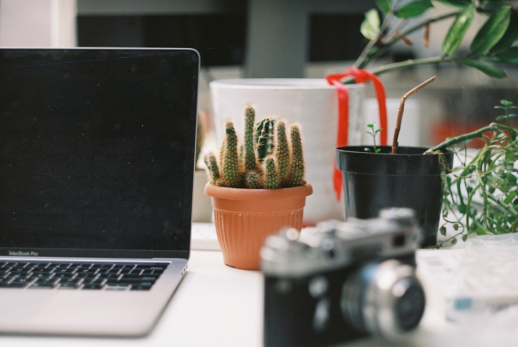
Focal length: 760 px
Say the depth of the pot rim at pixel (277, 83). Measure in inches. It's 35.0 inches away.
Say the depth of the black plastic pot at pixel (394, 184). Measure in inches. It's 28.3 inches away.
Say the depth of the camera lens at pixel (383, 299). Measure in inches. It's 20.3 inches away.
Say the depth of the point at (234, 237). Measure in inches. It's 27.5 inches away.
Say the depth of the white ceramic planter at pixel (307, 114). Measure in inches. It's 31.1 inches away.
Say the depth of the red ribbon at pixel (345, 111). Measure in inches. It's 31.0 inches away.
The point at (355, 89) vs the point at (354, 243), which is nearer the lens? The point at (354, 243), it seems.
